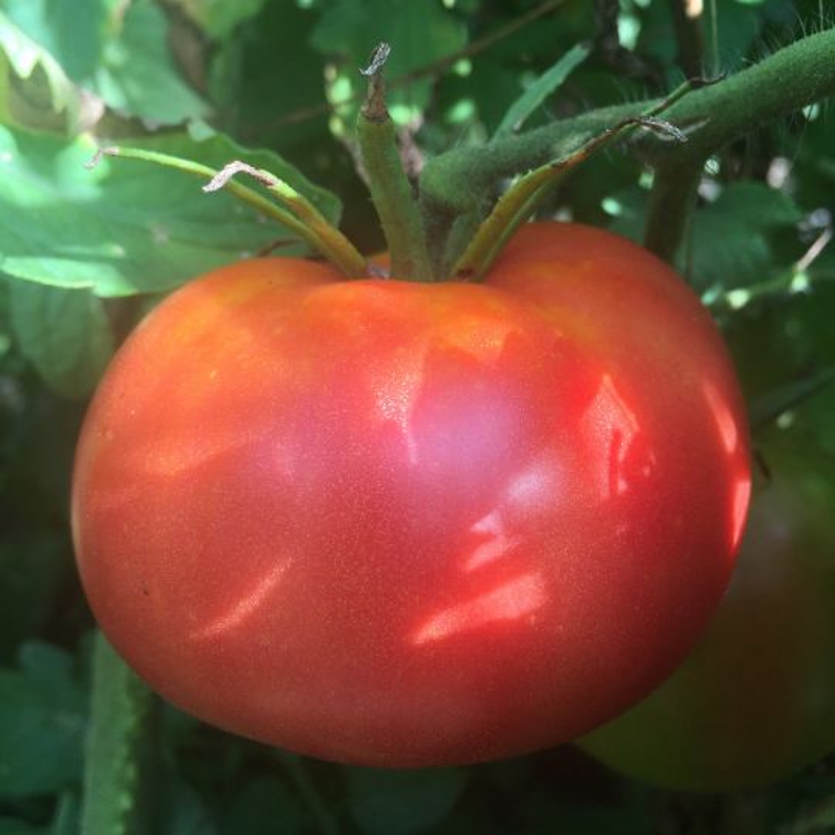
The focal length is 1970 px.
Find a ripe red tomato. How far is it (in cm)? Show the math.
Pixel: (416, 498)
Opposite edges: (78, 545), (746, 452)
Span in the image = √((746 - 78)² + (545 - 452)²) = 674 px
Actual span ≈ 9.1 cm
Distance = focal length · actual span / span in the image = 1970 · 9.1 / 674 = 26.6 cm
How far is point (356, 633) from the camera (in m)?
0.26
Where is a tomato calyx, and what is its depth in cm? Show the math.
Pixel: (399, 197)
Opposite edges: (88, 164), (682, 141)
Span in the image = √((682 - 88)² + (164 - 141)²) = 594 px
Actual span ≈ 8.6 cm
Distance = focal length · actual span / span in the image = 1970 · 8.6 / 594 = 28.5 cm
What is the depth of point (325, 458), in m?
0.26
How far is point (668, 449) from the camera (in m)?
0.27
